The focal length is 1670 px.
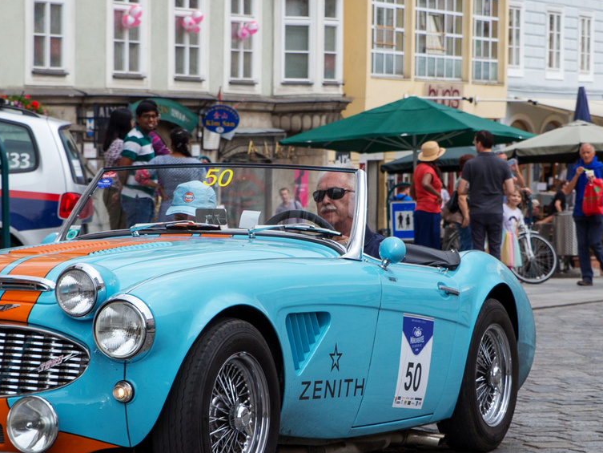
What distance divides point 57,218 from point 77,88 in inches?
652

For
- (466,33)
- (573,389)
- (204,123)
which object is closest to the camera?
(573,389)

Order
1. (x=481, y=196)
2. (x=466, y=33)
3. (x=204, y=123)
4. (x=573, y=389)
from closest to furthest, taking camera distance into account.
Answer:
(x=573, y=389) < (x=481, y=196) < (x=204, y=123) < (x=466, y=33)

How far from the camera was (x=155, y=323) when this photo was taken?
19.4ft

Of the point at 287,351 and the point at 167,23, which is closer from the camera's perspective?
the point at 287,351

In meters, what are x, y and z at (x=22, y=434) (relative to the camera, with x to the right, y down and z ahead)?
(-1.00, 0.74, 5.90)

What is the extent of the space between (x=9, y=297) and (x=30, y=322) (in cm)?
18

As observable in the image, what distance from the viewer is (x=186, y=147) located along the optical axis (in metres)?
15.1

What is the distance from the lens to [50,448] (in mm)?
5962

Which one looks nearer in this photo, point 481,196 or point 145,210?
point 145,210

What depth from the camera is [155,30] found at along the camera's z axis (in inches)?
1318

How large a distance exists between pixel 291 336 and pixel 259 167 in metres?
1.41

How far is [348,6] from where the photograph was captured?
127 ft

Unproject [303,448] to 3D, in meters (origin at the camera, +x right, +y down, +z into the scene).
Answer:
(0.01, 0.94, 7.02)

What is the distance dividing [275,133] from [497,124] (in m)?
12.4

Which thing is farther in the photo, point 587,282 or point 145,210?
point 587,282

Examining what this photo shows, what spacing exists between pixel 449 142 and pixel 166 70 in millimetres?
9716

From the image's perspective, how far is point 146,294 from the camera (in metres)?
6.02

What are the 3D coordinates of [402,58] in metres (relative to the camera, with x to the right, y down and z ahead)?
(2.45, -4.07, 40.86)

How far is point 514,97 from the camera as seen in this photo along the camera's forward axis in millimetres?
46038

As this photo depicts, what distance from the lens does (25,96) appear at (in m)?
27.2

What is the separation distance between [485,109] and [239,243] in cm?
3738

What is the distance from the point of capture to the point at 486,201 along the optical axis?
2021cm
